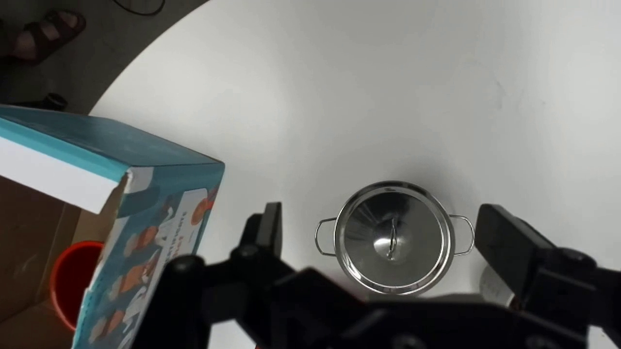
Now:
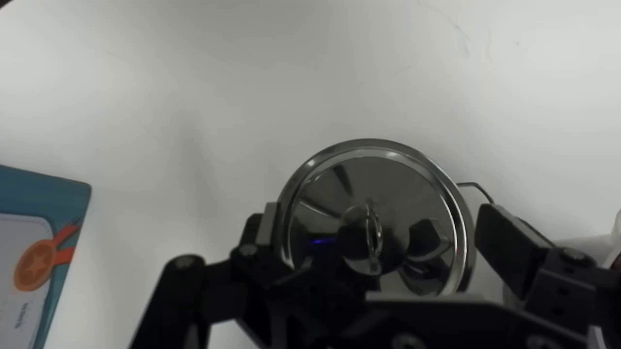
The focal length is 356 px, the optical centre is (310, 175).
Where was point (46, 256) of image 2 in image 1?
[203, 207]
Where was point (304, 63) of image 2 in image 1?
[374, 98]
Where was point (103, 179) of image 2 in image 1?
[231, 157]
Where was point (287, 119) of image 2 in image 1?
[355, 138]
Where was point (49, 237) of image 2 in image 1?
[206, 197]
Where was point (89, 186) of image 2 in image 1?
[223, 163]
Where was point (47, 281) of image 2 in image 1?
[201, 219]
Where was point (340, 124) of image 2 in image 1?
[392, 147]
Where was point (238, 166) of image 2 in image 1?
[318, 165]
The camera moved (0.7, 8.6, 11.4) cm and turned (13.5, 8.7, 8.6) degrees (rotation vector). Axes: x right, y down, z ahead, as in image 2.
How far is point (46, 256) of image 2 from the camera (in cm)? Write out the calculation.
Same point in image 1: (203, 207)
Lens distortion: small
With the camera's turn undone = (203, 207) rotated by (-13.5, -8.7, -8.6) degrees = (146, 322)
Parallax in x = 146 - 46 = 100 px
Pixels from centre = 146 - 310 = -164 px
Depth = (focal length * move right - pixels from centre * move ahead) / parallax = (356 * 0.7 - (-164) * 11.4) / 100 = (249.2 - (-1869.6)) / 100 = 2118.8 / 100 = 21.2 cm
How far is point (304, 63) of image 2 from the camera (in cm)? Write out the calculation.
Same point in image 1: (374, 98)
Lens distortion: small
With the camera's turn undone = (374, 98) rotated by (-13.5, -8.7, -8.6) degrees = (313, 179)
Parallax in y = 179 - 63 = 116 px
Pixels from centre = 179 - 175 = 4 px
Depth = (focal length * move down - pixels from centre * move ahead) / parallax = (356 * 8.6 - 4 * 11.4) / 116 = (3061.6 - 45.6) / 116 = 3016 / 116 = 26.0 cm
